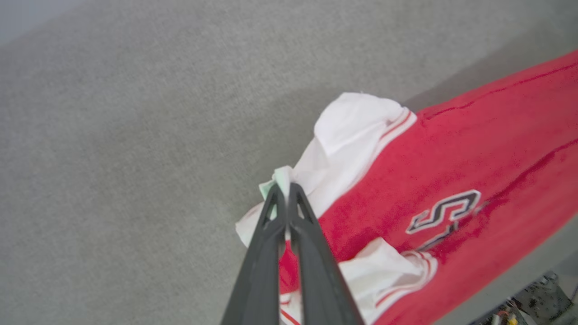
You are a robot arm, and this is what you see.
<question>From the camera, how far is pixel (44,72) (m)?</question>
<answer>0.207 m</answer>
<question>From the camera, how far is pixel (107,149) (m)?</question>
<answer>0.208 m</answer>
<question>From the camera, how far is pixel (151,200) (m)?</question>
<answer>0.209 m</answer>
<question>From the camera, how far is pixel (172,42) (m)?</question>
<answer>0.218 m</answer>
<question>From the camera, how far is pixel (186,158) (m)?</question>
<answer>0.213 m</answer>
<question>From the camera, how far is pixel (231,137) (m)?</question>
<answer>0.218 m</answer>
